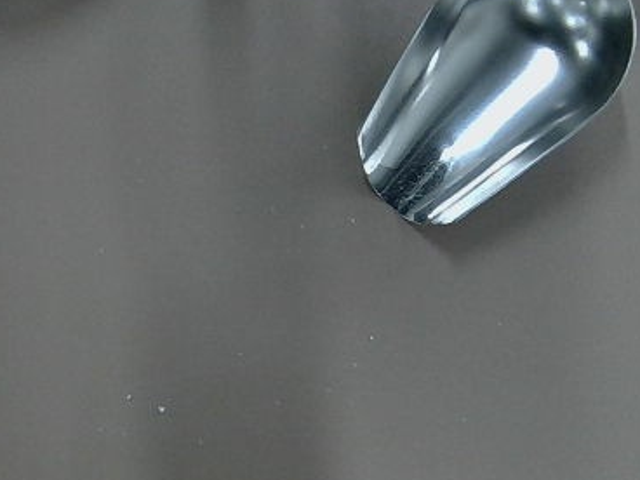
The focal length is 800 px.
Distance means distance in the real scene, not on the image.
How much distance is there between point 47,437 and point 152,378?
6.7 centimetres

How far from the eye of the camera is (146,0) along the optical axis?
18.58 inches

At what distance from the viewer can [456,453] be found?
0.406 meters

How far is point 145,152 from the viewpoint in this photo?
0.455m

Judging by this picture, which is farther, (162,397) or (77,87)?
(77,87)

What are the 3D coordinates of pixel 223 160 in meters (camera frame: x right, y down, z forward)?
(-0.054, -0.044, 0.449)

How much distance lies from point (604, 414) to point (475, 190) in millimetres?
129

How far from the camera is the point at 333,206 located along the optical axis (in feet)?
1.433

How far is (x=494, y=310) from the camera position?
417 mm

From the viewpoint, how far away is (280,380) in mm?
423

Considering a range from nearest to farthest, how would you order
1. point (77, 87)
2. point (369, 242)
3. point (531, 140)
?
point (531, 140) < point (369, 242) < point (77, 87)

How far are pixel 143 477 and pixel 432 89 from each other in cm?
25.4

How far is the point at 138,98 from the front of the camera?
462 mm

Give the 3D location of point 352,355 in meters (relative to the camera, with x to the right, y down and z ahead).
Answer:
(0.017, 0.061, 0.421)

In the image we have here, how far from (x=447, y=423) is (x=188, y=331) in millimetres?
146

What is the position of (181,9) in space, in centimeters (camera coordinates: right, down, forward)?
(-8.0, -13.3, 46.8)

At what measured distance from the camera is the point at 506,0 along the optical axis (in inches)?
16.36

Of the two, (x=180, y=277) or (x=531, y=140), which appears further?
(x=180, y=277)

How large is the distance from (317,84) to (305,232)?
83 mm

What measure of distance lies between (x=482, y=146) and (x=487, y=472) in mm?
164

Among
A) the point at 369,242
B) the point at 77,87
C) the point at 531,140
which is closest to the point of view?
the point at 531,140

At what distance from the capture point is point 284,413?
1.378ft

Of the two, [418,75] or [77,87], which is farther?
[77,87]
